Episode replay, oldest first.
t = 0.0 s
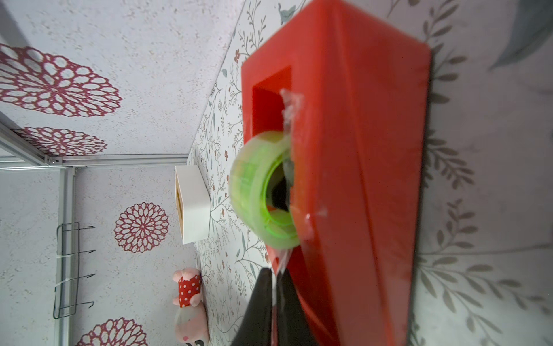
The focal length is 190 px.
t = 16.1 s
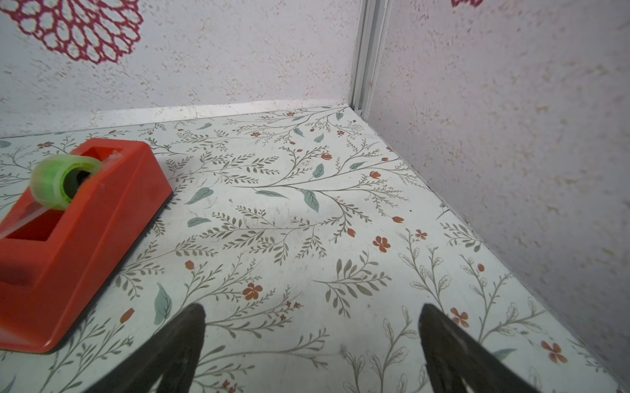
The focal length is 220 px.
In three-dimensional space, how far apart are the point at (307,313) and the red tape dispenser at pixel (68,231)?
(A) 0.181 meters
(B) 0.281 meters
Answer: (A) 0.181 meters
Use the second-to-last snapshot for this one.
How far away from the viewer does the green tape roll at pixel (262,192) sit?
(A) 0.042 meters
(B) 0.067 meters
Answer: (B) 0.067 meters
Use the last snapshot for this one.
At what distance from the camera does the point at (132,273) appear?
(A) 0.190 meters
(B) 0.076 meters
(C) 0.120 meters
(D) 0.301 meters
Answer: (A) 0.190 meters
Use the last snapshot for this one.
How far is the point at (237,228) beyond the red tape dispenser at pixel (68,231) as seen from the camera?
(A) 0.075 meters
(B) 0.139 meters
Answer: (A) 0.075 meters
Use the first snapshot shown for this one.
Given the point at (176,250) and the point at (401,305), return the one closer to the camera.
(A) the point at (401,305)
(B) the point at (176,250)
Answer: (A) the point at (401,305)
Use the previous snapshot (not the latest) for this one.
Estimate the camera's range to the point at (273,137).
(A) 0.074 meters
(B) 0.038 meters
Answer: (A) 0.074 meters
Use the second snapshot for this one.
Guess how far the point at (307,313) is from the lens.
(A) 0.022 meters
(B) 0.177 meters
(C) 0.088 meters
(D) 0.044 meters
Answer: (B) 0.177 meters
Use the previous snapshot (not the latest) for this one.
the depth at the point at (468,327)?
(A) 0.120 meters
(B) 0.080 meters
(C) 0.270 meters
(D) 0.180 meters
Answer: (B) 0.080 meters
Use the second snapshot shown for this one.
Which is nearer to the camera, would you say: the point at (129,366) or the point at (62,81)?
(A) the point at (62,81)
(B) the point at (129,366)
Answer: (B) the point at (129,366)
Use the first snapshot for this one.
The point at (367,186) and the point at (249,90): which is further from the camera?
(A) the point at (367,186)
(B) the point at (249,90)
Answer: (B) the point at (249,90)
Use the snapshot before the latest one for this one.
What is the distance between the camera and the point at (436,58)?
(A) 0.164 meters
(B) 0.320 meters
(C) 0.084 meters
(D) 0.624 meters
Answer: (C) 0.084 meters
